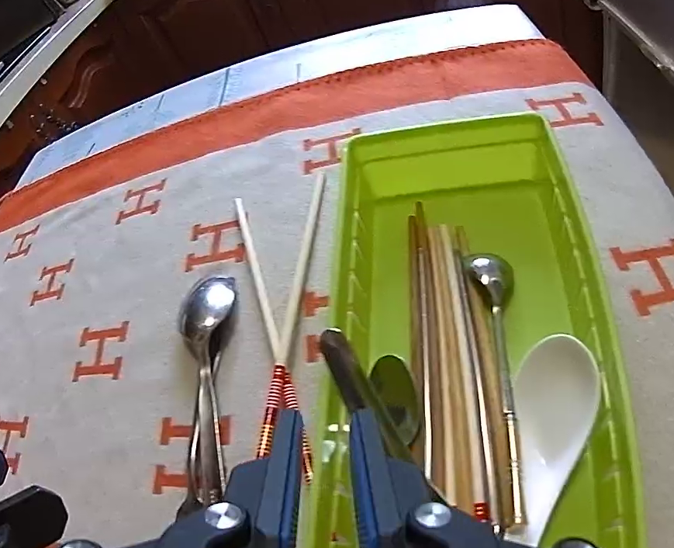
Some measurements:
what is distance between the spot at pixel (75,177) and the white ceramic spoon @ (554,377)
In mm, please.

502

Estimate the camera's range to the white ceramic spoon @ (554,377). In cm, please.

18.7

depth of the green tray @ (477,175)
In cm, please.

27.4

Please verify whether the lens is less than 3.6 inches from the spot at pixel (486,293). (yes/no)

no

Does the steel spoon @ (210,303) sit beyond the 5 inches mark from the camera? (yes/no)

yes

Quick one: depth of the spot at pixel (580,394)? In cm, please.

17.3

